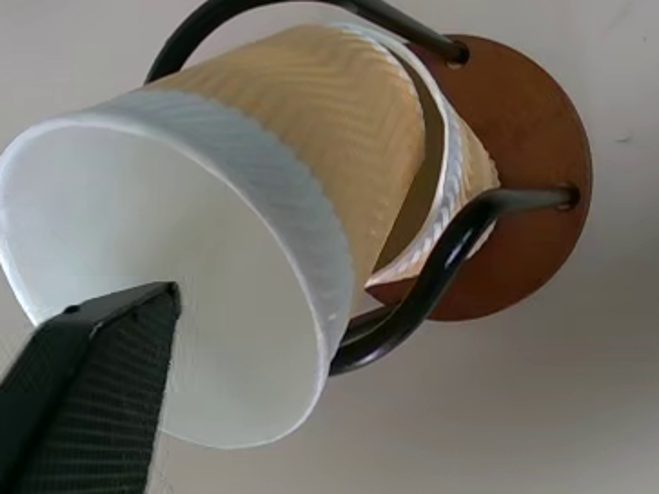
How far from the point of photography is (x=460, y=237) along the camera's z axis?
141 millimetres

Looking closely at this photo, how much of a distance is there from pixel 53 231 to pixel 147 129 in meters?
0.034

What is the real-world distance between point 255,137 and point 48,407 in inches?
2.48

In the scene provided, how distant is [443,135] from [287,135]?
0.225ft

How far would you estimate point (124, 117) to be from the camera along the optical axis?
10.7 centimetres

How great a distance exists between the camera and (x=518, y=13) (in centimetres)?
25.0

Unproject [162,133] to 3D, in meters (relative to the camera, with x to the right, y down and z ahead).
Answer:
(-0.025, -0.017, 0.109)

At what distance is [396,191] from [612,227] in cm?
11.5

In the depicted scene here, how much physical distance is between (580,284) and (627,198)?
3.3 centimetres

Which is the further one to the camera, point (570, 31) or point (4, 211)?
point (570, 31)

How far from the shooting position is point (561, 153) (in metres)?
0.240

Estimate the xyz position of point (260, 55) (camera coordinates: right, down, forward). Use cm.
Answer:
(-1.4, -3.9, 14.7)

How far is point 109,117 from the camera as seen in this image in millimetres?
107

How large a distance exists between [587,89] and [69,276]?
18.5cm

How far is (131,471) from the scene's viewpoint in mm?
84

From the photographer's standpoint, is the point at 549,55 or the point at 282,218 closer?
the point at 282,218

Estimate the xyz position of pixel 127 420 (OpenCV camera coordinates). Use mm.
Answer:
(-23, 20, 83)

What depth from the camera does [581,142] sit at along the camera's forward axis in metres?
0.238

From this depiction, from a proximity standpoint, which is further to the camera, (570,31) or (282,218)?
(570,31)

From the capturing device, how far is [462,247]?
0.141 m

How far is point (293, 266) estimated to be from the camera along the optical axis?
0.113 meters
